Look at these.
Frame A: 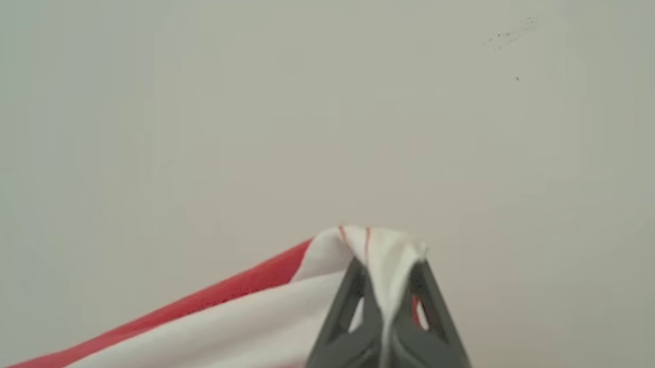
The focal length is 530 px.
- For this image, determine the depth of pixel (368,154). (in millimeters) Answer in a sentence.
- The image puts pixel (368,154) at a depth of 429mm.
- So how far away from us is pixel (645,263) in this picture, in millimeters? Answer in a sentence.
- Measured from the camera, pixel (645,263) is 344mm away.
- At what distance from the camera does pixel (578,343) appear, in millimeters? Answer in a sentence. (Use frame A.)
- The range from the camera to pixel (578,343) is 357mm.
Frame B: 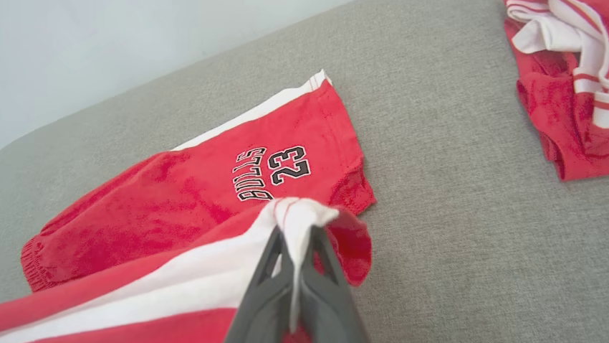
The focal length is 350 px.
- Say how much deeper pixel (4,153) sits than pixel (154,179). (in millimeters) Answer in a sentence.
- Behind pixel (154,179), at a greater camera distance, sits pixel (4,153), by 253mm.
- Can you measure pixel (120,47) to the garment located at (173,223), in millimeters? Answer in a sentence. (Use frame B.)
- distance from pixel (120,47) to the garment located at (173,223) is roughly 514mm
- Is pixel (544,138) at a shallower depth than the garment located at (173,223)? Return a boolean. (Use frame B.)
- true
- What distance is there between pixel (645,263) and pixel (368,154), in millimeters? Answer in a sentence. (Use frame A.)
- The vector from pixel (645,263) to pixel (368,154) has a length of 228mm.
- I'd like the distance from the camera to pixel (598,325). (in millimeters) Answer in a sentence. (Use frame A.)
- Pixel (598,325) is at a depth of 352mm.
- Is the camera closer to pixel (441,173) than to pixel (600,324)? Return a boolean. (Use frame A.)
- false
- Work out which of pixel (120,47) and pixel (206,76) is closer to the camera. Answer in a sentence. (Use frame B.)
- Between pixel (120,47) and pixel (206,76), the lens is nearest to pixel (206,76).
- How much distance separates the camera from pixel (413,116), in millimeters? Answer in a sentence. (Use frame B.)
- Relative to the camera, pixel (413,116) sits at a depth of 276mm.
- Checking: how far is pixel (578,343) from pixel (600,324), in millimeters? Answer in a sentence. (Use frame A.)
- The Euclidean distance from pixel (578,343) to pixel (600,324) measures 22mm.
